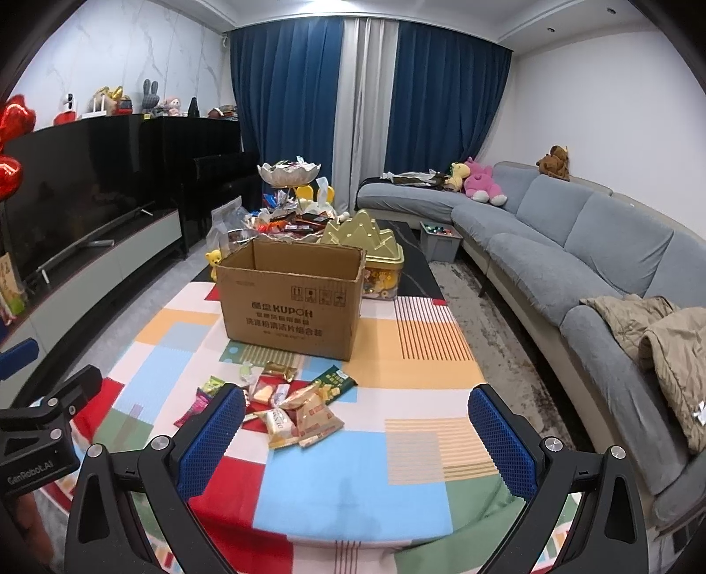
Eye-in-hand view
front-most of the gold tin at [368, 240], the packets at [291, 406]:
the packets
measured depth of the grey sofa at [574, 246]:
1226 mm
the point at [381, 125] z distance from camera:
2350 mm
